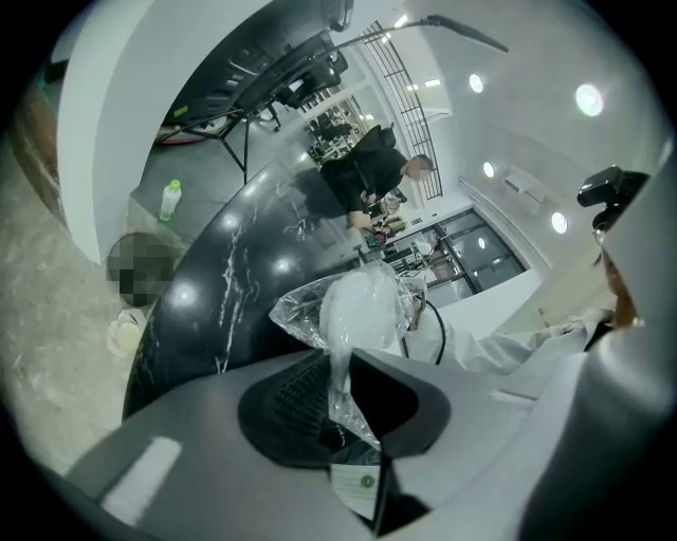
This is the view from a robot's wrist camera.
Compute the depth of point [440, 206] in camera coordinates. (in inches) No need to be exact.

227

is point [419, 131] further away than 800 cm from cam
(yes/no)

no

